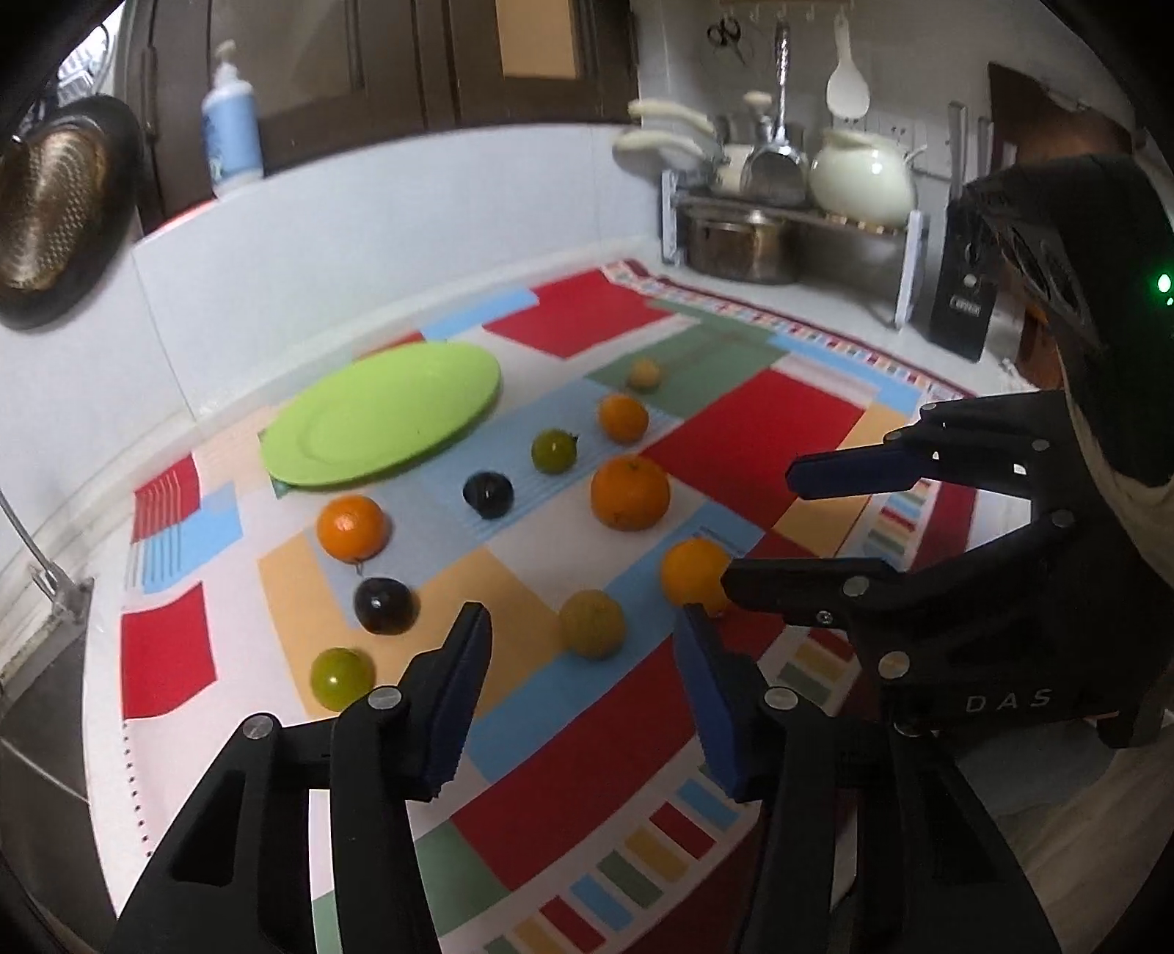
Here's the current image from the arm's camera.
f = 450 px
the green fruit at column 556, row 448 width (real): 2.7 centimeters
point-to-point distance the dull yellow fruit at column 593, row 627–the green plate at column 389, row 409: 28.2 centimeters
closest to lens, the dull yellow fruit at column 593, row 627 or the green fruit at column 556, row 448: the dull yellow fruit
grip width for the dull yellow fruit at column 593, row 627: 2.6 centimeters
